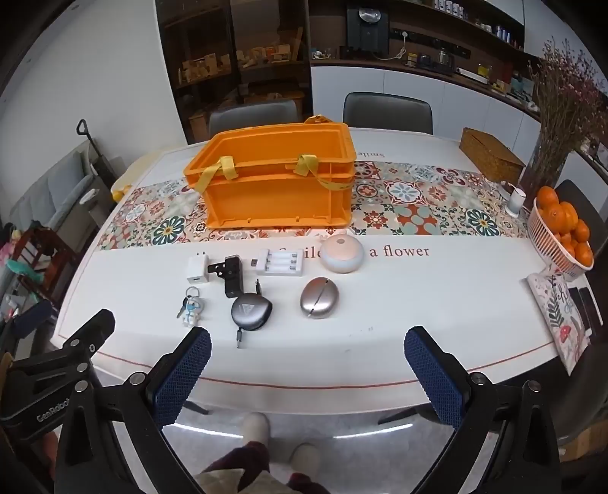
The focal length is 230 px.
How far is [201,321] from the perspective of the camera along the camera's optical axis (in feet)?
1.090

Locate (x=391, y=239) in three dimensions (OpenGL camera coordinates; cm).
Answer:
(15.5, 4.2, -41.5)

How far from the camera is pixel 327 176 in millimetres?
344

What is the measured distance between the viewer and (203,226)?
469mm

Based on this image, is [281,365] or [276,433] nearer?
[281,365]

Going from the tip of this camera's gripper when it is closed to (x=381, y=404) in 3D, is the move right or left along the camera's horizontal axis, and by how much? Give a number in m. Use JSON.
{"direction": "right", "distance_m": 0.092}

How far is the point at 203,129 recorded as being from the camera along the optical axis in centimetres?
128.4

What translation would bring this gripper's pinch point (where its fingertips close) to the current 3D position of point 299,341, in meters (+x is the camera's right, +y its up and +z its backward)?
(-0.012, -0.073, -0.180)

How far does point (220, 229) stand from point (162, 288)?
0.557 ft

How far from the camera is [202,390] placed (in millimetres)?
265

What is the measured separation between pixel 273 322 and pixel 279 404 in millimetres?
119

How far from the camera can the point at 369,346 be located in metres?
0.297

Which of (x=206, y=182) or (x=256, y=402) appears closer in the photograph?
(x=256, y=402)

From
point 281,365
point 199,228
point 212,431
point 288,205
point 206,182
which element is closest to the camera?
point 281,365

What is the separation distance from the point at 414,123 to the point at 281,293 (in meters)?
0.871

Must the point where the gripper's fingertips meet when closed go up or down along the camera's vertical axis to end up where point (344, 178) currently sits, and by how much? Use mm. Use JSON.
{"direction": "up", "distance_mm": 167}

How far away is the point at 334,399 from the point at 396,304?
0.546 feet

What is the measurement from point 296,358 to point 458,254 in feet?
1.144

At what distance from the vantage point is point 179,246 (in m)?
0.438

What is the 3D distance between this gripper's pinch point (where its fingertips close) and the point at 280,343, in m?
0.199

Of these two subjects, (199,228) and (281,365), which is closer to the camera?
(281,365)

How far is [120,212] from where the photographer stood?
559 millimetres

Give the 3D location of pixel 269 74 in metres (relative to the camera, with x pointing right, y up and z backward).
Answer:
(-0.287, 1.413, -1.331)

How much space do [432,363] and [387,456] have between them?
998 mm

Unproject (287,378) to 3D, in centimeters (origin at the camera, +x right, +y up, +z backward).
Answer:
(-2.6, -15.1, -27.7)

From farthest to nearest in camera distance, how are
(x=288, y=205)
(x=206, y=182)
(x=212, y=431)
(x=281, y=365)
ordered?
(x=212, y=431) → (x=288, y=205) → (x=206, y=182) → (x=281, y=365)

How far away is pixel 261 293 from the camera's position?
0.344 meters
